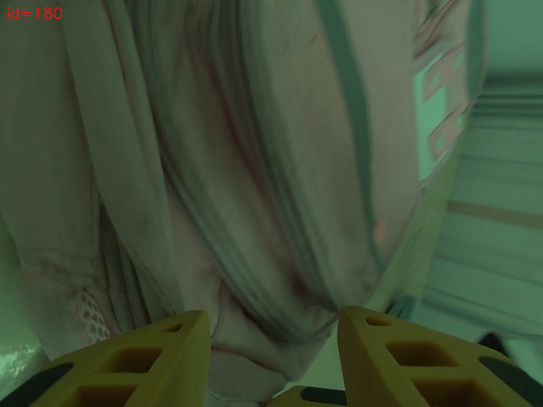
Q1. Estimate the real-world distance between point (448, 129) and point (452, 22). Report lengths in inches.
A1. 3.5 in

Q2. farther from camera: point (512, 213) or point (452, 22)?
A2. point (512, 213)

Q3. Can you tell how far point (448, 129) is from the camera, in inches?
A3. 12.1 in

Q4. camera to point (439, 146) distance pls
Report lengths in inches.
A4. 11.8 in

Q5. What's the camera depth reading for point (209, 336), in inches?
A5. 3.7 in

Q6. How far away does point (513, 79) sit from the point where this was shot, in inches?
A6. 28.6 in

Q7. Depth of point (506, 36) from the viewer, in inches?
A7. 24.1 in

